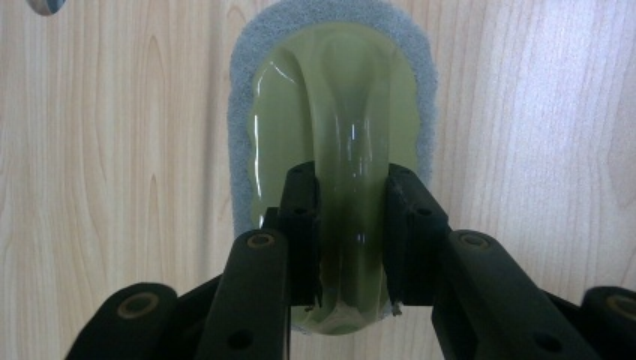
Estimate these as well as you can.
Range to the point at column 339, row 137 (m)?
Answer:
approx. 0.094 m
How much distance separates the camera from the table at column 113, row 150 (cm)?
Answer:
approx. 24.5 cm
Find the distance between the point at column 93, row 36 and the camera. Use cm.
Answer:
approx. 23.9 cm
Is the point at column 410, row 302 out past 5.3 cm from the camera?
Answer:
yes
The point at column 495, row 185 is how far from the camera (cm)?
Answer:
approx. 17.1 cm
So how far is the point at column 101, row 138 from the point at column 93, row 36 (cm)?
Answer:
approx. 7.5 cm
